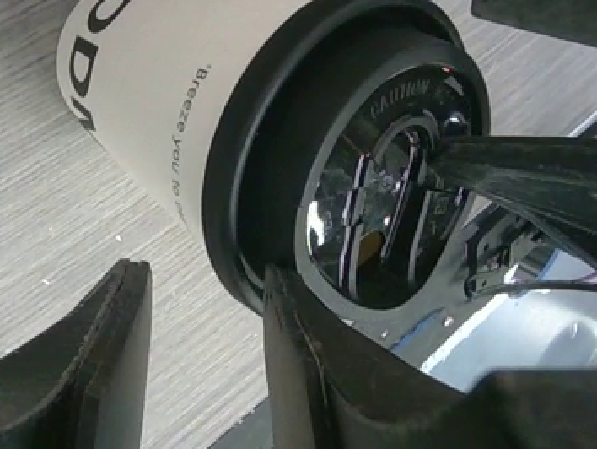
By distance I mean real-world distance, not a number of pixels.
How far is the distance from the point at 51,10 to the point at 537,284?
1.566ft

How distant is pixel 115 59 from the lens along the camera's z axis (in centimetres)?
18.1

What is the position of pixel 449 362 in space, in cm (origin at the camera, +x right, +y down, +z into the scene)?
(12.5, 11.5, 58.1)

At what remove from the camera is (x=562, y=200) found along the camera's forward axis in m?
0.16

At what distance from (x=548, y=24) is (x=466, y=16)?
0.677 ft

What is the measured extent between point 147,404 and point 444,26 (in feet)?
0.80

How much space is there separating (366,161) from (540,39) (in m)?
0.35

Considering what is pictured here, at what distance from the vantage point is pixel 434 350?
0.55 meters

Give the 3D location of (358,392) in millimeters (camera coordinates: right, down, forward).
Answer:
(7, 19, 78)

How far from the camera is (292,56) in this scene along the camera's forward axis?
13.9cm

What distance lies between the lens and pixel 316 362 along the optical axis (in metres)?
0.09

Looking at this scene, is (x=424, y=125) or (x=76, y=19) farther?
(x=76, y=19)

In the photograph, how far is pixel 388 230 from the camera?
173mm

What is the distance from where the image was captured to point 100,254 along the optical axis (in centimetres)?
27.0

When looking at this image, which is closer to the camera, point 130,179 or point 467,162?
point 467,162

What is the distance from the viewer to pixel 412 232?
17.5 centimetres

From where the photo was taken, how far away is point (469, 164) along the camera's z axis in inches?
6.40

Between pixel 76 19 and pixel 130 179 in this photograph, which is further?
pixel 130 179

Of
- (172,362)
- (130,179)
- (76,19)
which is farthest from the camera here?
(172,362)

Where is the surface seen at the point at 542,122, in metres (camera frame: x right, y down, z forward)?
(0.179, -0.076, 0.510)

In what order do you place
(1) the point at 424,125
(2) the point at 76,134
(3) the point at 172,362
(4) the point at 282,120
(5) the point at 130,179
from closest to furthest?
(4) the point at 282,120
(1) the point at 424,125
(2) the point at 76,134
(5) the point at 130,179
(3) the point at 172,362

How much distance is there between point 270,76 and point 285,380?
0.219 ft

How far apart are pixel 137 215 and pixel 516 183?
0.17 m
